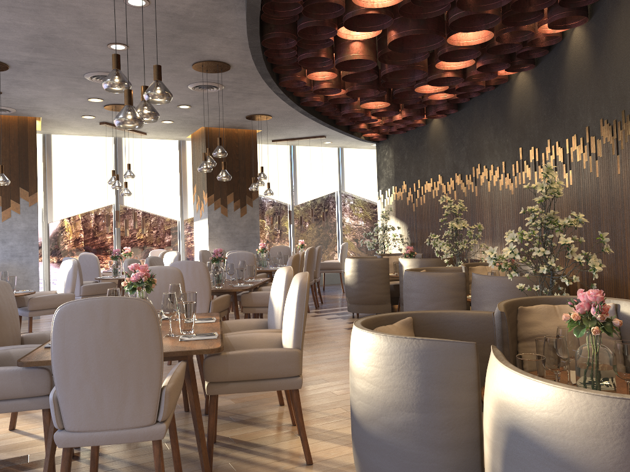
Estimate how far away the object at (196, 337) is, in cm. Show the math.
Edges: (178, 338), (218, 335)
Actual size ≈ 21.8 cm
Size in the image = √((218 - 178)² + (338 - 335)²) = 40 px
Focal length ≈ 550 px
Depth = focal length · actual size / size in the image = 550 · 21.8 / 40 = 299.8 cm
